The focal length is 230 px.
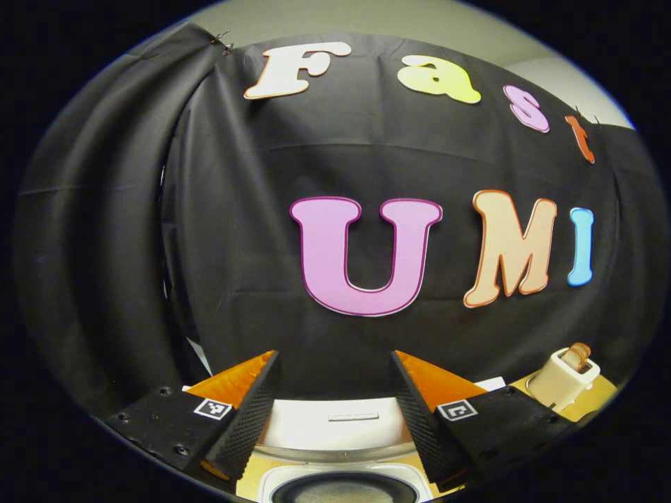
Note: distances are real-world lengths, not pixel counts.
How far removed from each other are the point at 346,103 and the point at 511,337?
823 mm

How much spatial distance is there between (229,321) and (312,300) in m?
0.189

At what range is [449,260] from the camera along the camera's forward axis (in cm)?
42.7

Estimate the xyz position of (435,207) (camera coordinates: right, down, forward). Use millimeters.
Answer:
(196, -99, 402)

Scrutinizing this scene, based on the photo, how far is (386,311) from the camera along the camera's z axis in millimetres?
458

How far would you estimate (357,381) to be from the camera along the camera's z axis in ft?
1.584

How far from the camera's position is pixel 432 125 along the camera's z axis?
1.231 feet

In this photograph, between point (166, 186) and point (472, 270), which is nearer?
point (166, 186)

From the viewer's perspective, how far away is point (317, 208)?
43.0 cm

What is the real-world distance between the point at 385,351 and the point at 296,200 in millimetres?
436

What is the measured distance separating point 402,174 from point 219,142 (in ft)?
1.320

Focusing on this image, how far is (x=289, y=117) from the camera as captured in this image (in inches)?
15.92

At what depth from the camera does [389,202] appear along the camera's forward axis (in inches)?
16.22

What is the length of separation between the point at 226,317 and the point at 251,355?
0.122m

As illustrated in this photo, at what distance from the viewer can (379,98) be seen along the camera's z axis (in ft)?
1.233

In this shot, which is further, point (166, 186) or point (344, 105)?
point (344, 105)

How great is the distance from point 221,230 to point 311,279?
219mm

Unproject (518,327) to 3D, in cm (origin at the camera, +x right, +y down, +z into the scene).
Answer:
(53.6, 25.2, 45.0)

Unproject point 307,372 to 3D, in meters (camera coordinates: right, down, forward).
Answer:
(-0.068, 0.331, 0.465)

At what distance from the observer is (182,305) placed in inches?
15.45

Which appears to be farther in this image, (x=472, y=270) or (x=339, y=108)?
(x=472, y=270)
